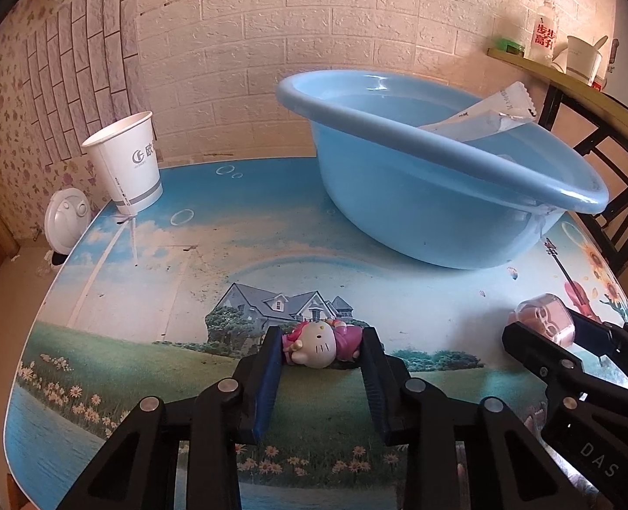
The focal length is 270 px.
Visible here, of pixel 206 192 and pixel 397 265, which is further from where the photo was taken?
pixel 206 192

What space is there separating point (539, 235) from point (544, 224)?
2.0 centimetres

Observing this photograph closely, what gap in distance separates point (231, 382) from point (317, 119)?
0.350 ft

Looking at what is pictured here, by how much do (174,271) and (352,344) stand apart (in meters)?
0.128

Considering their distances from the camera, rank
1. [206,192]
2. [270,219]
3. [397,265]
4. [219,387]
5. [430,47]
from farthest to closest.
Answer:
[430,47]
[206,192]
[270,219]
[397,265]
[219,387]

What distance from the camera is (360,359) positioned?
110 mm

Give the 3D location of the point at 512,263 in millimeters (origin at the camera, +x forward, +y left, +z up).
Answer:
(172, -159, -5)

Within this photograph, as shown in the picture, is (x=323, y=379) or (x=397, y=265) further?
(x=397, y=265)

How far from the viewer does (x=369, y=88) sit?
0.785 feet

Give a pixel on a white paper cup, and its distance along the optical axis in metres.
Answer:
[127,162], 0.181 metres

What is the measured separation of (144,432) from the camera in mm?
51

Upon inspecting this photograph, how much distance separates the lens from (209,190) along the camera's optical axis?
0.770 feet

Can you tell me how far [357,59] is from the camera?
1.642 ft

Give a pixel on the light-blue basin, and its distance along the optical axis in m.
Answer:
(409, 197), 0.122 m

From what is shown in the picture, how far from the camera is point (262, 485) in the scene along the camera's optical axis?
0.080 meters

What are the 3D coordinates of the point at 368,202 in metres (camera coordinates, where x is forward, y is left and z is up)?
(0.147, -0.030, 0.030)

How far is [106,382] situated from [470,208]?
214mm

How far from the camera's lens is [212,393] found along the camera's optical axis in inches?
2.81

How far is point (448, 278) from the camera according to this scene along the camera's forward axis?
161 mm
